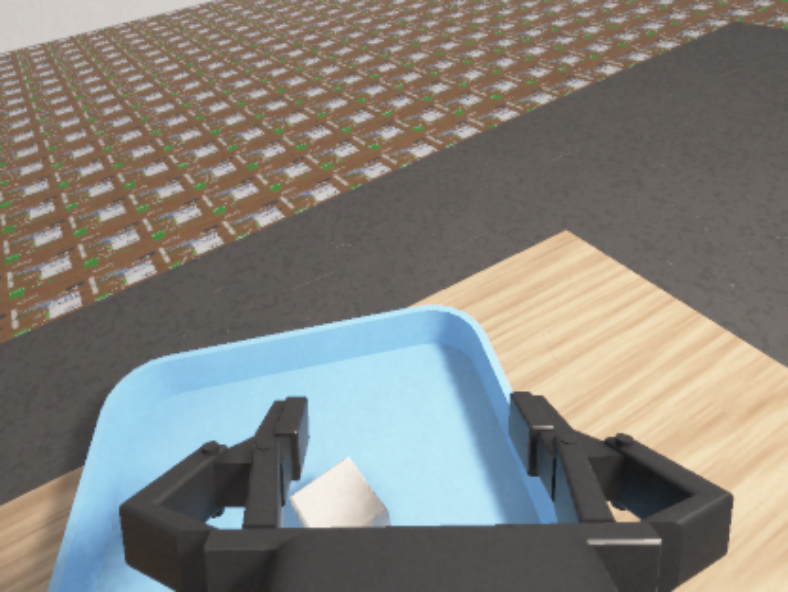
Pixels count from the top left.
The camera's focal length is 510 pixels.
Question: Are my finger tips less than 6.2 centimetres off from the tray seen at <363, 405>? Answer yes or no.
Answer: No

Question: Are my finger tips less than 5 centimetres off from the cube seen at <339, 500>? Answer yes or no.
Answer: No

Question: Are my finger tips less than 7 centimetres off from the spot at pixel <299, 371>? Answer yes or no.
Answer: No

